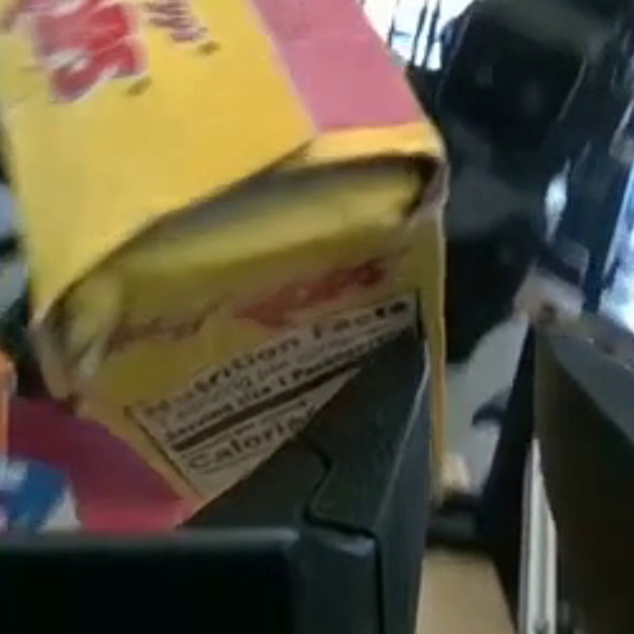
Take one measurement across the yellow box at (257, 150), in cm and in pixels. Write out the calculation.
Real size ≈ 4.8 cm
Edge pixels: (19, 197), (423, 118)
Size in the image = √((423 − 19)² + (197 − 118)²) = 412 px
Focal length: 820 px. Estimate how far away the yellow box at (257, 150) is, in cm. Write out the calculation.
Depth = focal length × real size ÷ size in the image = 820 × 4.8 ÷ 412 = 9.6 cm
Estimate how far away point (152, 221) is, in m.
0.09
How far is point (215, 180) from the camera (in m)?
0.09
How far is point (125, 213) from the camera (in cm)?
8.9
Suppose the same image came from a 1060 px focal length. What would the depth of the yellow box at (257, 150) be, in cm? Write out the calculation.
Depth = focal length × real size ÷ size in the image = 1060 × 4.8 ÷ 412 = 12.3 cm
